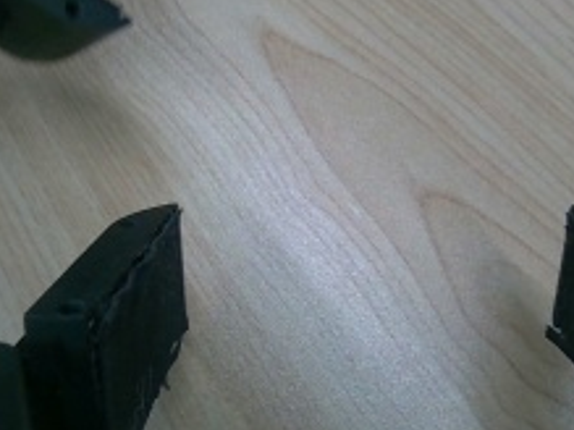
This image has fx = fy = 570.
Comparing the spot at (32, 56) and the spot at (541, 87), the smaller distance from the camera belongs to the spot at (32, 56).
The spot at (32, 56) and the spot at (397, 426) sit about 99 millimeters from each other.
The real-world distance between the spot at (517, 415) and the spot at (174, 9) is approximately 121 millimeters.
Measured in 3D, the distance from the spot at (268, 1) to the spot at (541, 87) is 71 millimeters.
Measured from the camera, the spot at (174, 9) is 145 millimeters away.
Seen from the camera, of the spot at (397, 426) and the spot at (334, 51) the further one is the spot at (334, 51).
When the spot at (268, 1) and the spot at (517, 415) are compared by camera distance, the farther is the spot at (268, 1).
